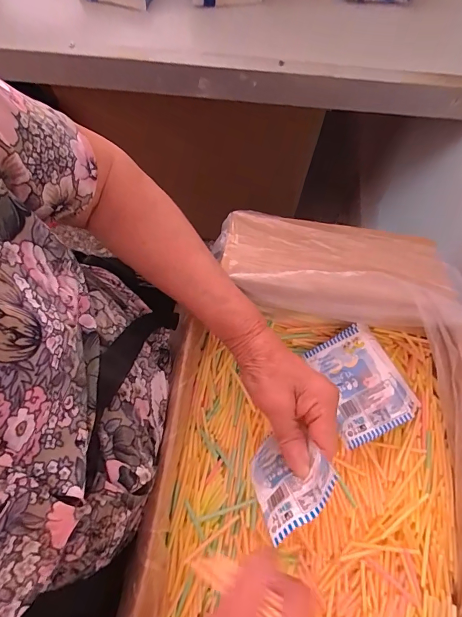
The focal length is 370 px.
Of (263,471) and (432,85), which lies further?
(432,85)

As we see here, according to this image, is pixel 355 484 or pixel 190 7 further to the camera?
pixel 190 7

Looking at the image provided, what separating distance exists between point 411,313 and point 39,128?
352 millimetres

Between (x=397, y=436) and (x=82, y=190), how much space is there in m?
0.382

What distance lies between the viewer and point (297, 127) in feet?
1.872

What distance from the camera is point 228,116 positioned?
582 millimetres

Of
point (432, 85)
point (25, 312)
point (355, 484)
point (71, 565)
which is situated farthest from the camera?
point (432, 85)

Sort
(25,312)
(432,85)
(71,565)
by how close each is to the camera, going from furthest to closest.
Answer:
(432,85) > (71,565) > (25,312)

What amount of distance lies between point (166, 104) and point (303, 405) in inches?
21.36

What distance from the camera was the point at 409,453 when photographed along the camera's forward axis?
37.5 cm

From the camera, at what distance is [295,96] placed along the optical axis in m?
0.509

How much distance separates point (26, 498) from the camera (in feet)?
0.695

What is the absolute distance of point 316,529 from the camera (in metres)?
0.361

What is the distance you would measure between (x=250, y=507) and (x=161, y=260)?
249 millimetres

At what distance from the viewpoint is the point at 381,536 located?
35.3cm

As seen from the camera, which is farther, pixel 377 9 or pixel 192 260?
pixel 377 9

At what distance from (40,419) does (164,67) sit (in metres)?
0.469

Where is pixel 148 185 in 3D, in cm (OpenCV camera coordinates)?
(-7.4, -11.1, 32.9)

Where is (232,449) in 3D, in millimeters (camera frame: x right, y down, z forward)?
(2, 144, 380)

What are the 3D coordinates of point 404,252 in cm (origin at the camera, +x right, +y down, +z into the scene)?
(19.3, -6.2, 40.6)

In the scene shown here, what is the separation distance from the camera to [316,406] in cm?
28.8

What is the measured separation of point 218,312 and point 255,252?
100mm

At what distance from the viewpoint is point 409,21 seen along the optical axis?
0.520 metres
